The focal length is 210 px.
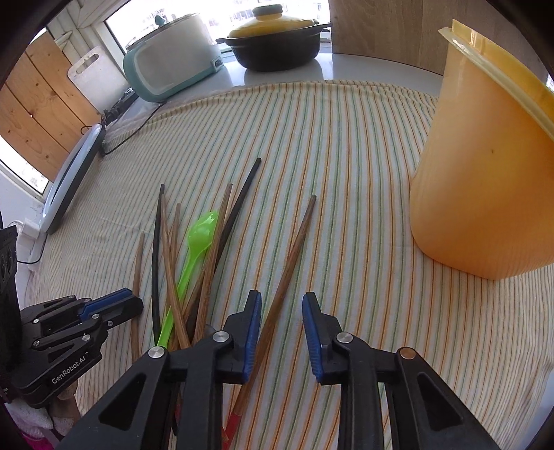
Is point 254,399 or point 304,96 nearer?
point 254,399

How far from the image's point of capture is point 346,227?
0.497 ft

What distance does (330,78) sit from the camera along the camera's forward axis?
0.782 feet

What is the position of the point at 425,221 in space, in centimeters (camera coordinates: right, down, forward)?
(9.5, -1.2, 11.4)

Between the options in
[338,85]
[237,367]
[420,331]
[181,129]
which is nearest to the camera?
[237,367]

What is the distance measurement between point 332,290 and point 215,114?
249mm

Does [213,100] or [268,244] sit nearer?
[268,244]

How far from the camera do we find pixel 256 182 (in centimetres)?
18.0

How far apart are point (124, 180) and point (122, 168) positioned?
0.127 feet

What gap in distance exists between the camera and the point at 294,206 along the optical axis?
0.165m

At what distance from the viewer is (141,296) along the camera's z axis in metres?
0.162

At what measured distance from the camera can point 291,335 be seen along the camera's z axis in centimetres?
13.2

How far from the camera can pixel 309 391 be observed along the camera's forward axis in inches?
4.52

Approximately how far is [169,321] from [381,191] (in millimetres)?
194

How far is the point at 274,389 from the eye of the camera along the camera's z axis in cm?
11.9

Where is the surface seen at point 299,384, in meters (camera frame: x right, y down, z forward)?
(0.014, 0.095, 0.118)

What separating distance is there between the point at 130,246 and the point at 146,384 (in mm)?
181

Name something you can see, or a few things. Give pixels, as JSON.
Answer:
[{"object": "smooth matt orange plastic cup", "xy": [485, 180]}]
